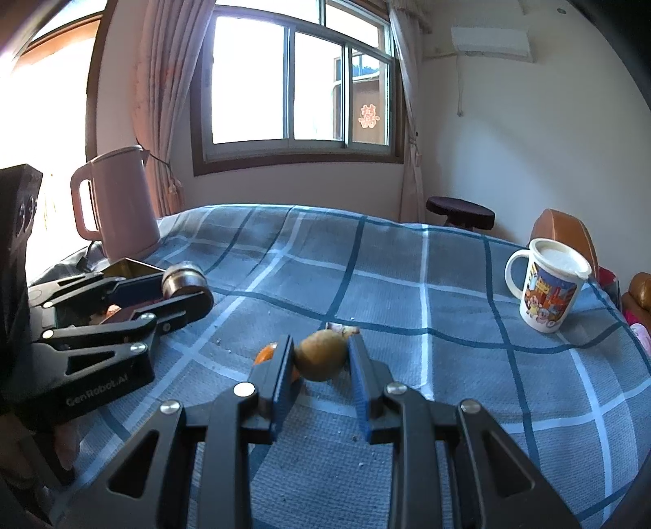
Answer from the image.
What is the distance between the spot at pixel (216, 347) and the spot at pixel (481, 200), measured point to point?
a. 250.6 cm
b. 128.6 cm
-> a
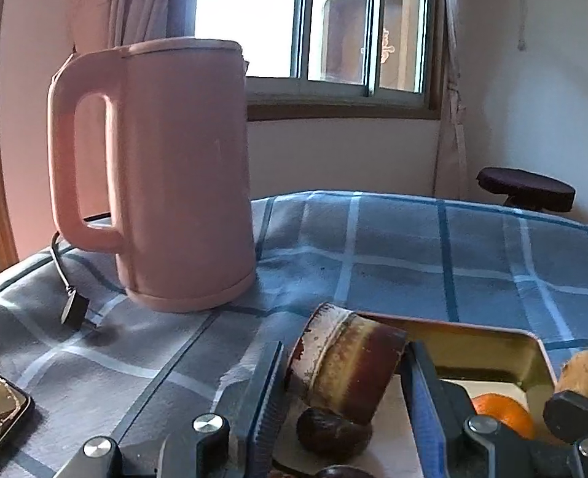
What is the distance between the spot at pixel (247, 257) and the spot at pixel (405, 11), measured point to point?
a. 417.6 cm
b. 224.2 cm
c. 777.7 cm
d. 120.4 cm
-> b
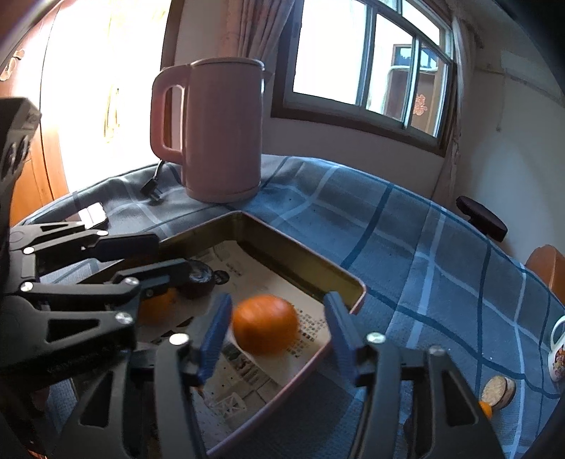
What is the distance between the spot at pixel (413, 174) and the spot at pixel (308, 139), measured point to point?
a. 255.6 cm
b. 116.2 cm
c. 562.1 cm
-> b
